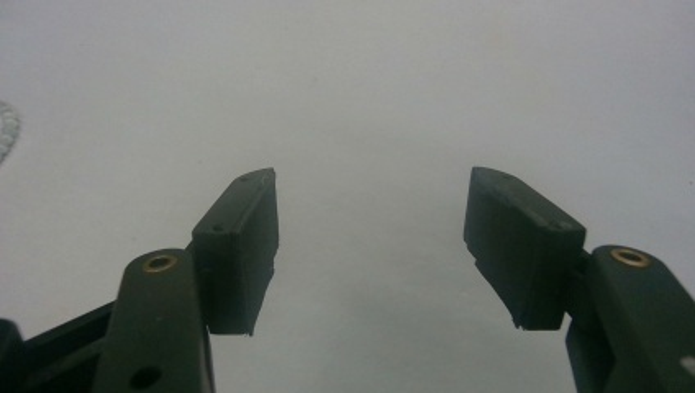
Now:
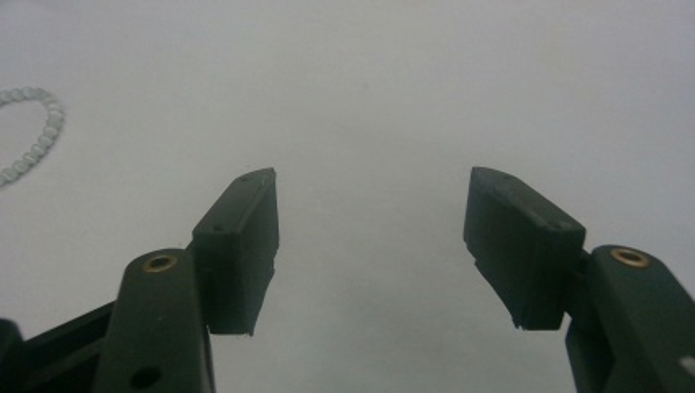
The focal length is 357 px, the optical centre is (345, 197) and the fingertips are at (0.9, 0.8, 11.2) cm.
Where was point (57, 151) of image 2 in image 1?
[13, 158]
